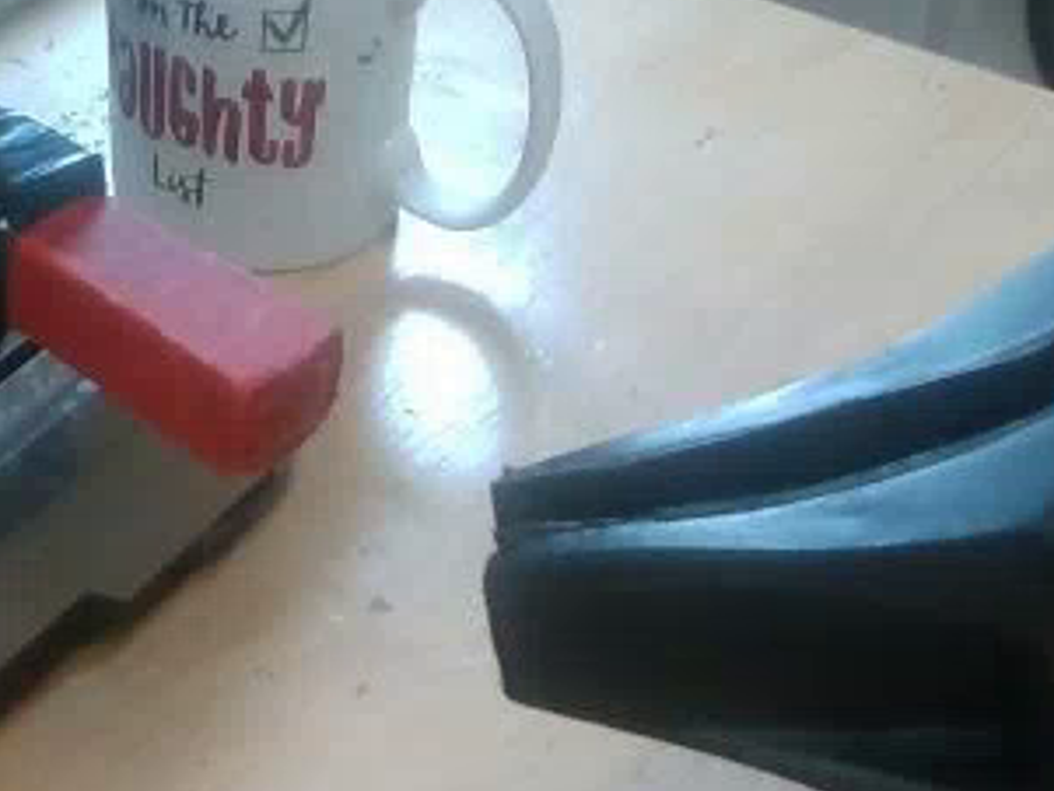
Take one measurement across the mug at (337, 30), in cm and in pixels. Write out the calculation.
Physical size ≈ 11.3 cm
Endpoints: (109, 38), (553, 24)
Size in pixels = √((553 − 109)² + (38 − 24)²) = 444 px
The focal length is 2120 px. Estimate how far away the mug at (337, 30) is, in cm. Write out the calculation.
Distance = focal length × physical size / size in pixels = 2120 × 11.3 / 444 = 54.0 cm
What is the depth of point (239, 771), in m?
0.433
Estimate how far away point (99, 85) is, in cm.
63.4
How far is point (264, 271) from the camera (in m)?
0.565
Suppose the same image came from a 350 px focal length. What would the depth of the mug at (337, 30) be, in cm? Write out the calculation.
Distance = focal length × physical size / size in pixels = 350 × 11.3 / 444 = 8.9 cm
